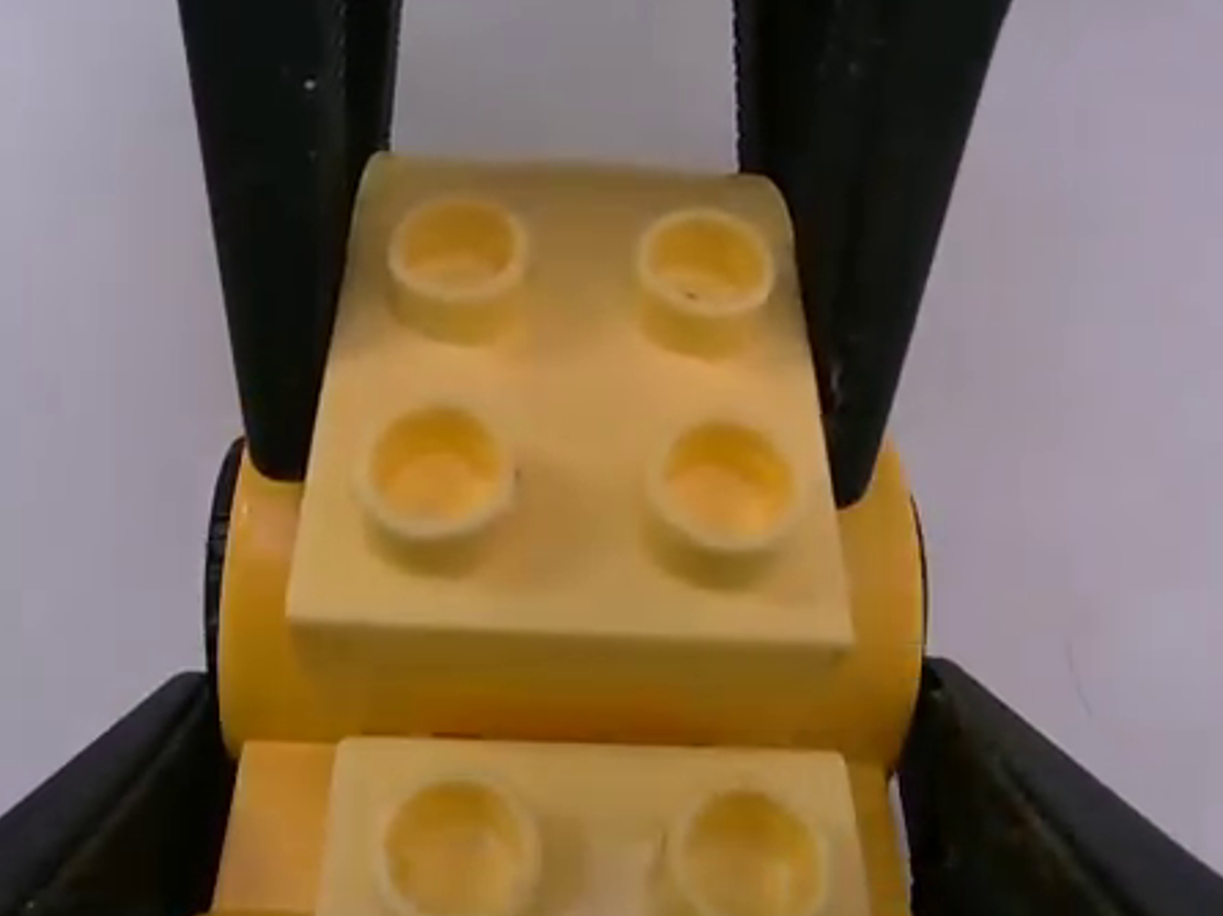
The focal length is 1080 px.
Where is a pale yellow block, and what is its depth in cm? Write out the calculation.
Pixel: (483, 862)
Opposite edges: (324, 861), (859, 861)
Span in the image = 859 - 324 = 535 px
Real span ~ 3.0 cm
Depth = focal length * real span / span in the image = 1080 * 3.0 / 535 = 6.1 cm
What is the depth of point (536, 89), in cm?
17.0
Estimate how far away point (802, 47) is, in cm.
9.2
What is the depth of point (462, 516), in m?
0.062
